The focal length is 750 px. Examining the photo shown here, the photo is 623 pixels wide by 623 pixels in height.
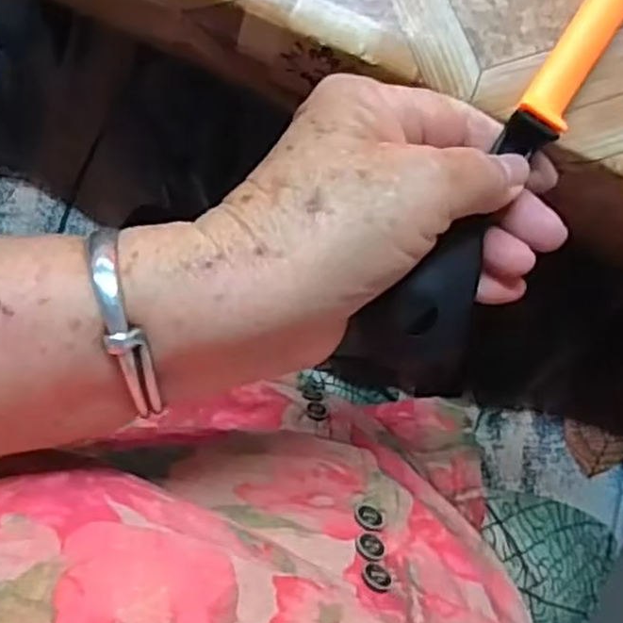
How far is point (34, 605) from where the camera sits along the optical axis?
197 mm

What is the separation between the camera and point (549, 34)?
26.4cm

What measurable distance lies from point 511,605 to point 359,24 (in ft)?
0.801

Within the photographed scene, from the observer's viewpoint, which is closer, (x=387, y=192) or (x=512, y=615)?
(x=387, y=192)

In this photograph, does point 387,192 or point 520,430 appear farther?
point 520,430

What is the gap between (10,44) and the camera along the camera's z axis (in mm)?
387

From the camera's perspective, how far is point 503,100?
262mm

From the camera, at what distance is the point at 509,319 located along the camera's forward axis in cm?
45.6

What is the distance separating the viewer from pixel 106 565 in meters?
0.211

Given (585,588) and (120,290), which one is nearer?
(120,290)

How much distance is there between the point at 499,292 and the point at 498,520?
18.9 cm

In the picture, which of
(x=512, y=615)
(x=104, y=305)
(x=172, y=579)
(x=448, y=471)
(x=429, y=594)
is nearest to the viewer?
(x=104, y=305)

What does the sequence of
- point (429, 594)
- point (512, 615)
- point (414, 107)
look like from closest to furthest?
point (414, 107), point (429, 594), point (512, 615)

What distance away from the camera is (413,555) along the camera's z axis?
293 millimetres

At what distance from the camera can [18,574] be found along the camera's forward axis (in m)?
0.202

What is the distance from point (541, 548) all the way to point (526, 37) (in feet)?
0.880

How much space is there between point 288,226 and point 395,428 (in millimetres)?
256

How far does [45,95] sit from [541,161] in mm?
260

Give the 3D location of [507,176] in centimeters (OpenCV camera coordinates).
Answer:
(6.3, -4.4, 24.5)

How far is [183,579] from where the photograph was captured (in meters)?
0.215

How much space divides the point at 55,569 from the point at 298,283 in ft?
0.334

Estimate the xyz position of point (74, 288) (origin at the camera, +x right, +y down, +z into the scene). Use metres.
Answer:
(-0.061, -0.006, 0.192)

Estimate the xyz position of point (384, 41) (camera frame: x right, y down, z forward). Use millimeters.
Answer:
(25, -94, 259)
